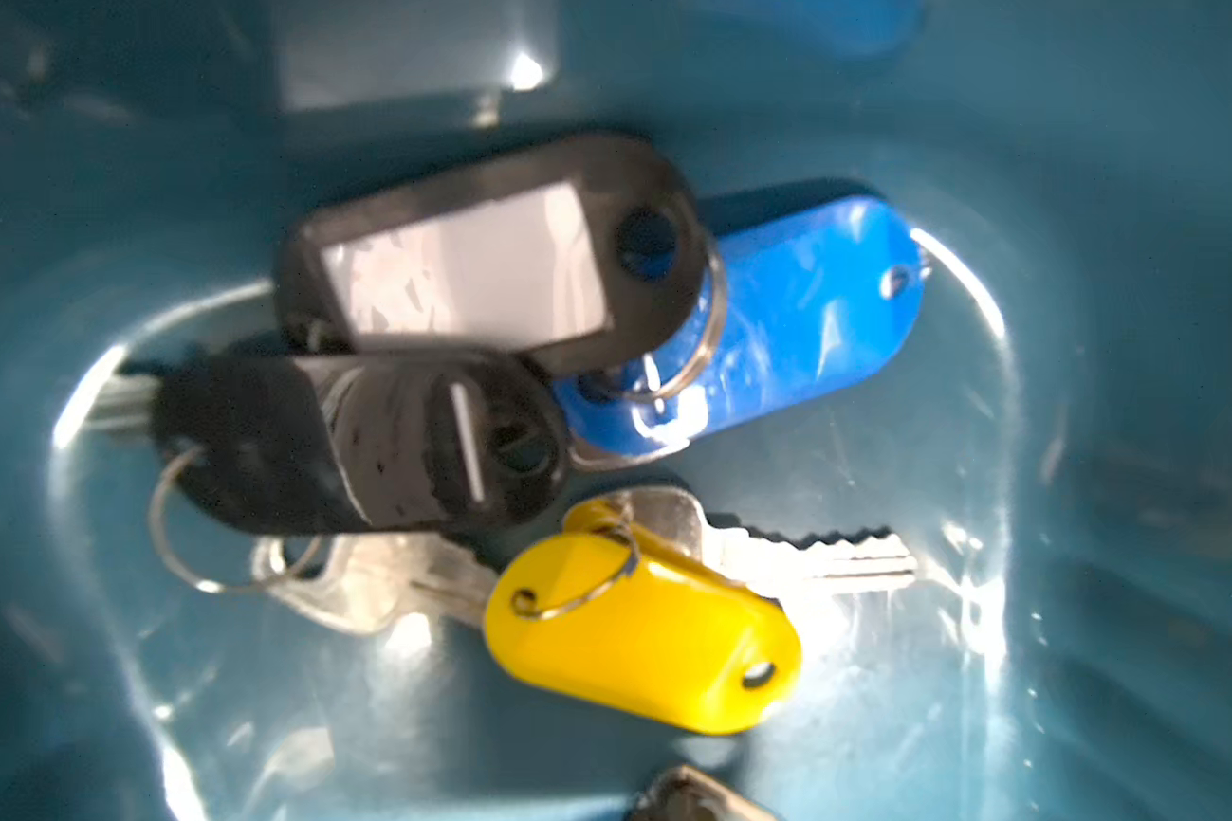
Prompt: Should I advise someone starting from the silver key at 780,569 to search to the left in the image for the black-tagged key at 495,257?
(1) no (2) yes
Response: (2) yes

Prompt: If this photo were mirrored horizontally, would the blue tag at 824,273 appear to the left or right of the black-tagged key at 495,257?
(1) left (2) right
Response: (1) left

Prompt: With y growing downward, would a filter keeping objects whose y is smaller than the y of the black-tagged key at 495,257 keep the yellow-tagged key at 653,640?
(1) yes (2) no
Response: (2) no

Prompt: Where should a robot be, right or left of the blue tag at 824,273, to pull it away from the side edge of the picture it's nearest?
(1) left (2) right
Response: (1) left

